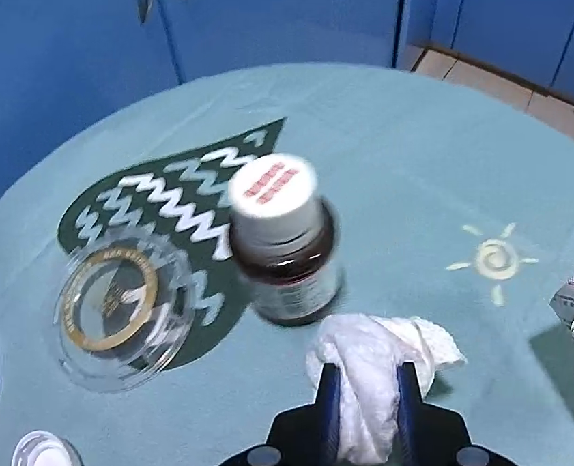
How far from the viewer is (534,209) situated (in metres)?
0.209

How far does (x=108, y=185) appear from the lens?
26.0cm

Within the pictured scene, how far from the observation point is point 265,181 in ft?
0.476

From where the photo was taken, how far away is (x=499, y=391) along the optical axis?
15.4cm

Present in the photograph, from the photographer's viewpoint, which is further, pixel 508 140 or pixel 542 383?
pixel 508 140

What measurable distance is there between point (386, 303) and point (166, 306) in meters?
0.107

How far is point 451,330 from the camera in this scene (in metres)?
0.175

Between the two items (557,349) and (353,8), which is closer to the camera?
(557,349)

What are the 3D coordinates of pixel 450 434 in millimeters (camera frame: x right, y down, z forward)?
(34, 43, 76)

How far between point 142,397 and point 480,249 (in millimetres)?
181

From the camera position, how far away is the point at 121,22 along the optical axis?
0.378 metres

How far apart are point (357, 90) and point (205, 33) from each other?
0.989 ft

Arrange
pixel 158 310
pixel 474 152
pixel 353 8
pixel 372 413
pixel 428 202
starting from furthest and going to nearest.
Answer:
1. pixel 353 8
2. pixel 474 152
3. pixel 428 202
4. pixel 158 310
5. pixel 372 413

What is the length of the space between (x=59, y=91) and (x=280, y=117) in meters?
0.243

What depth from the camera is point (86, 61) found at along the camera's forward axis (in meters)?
0.366

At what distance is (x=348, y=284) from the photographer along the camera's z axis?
0.643ft

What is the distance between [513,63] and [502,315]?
4.601ft

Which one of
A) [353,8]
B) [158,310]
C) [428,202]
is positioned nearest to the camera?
[158,310]

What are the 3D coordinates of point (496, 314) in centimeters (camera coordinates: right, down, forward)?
(9.7, 3.7, 17.6)

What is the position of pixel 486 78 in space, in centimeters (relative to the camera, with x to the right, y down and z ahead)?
(67.2, -56.6, 129.2)

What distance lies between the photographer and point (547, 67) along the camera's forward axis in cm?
114.9

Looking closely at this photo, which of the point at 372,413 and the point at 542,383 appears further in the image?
the point at 542,383

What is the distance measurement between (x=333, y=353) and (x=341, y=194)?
129 mm
